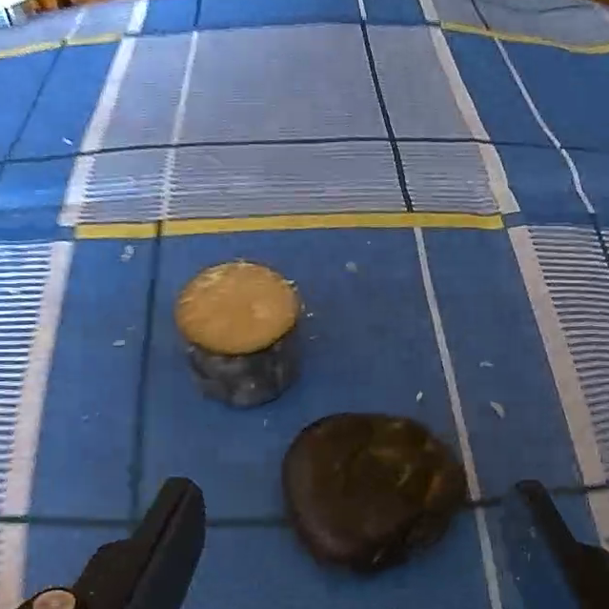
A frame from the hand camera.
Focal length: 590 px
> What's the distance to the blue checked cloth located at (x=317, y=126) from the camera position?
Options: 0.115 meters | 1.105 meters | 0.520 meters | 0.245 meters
0.245 meters
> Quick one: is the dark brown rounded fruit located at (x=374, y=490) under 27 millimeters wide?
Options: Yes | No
No
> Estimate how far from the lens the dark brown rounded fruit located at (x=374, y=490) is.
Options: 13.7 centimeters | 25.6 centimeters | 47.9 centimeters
13.7 centimeters
